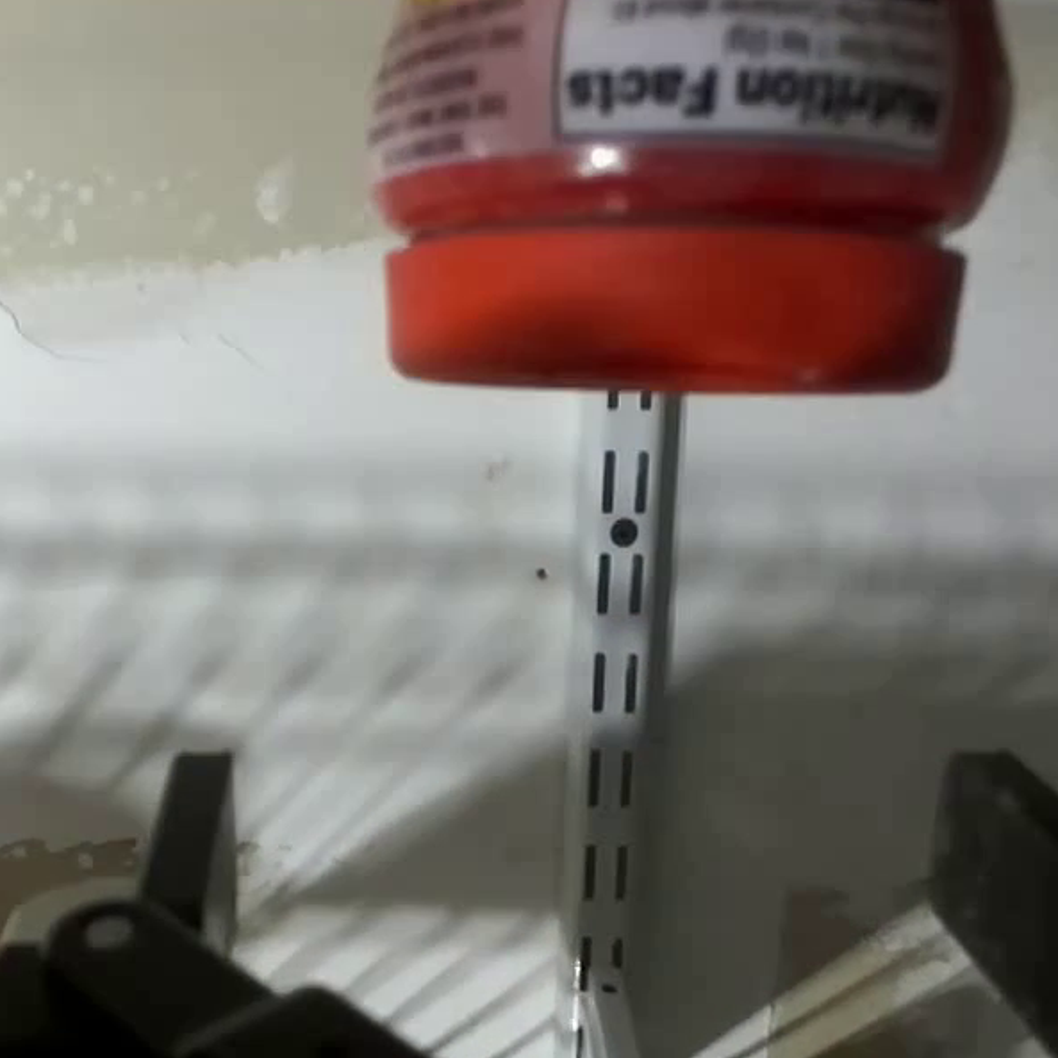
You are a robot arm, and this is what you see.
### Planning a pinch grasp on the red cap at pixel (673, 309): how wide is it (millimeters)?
My estimate is 16 millimeters.

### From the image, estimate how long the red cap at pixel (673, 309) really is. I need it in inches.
About 2.3 inches, I think.

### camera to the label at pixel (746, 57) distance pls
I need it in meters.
About 0.117 meters from the camera.

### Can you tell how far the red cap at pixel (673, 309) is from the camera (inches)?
About 4.9 inches from the camera.

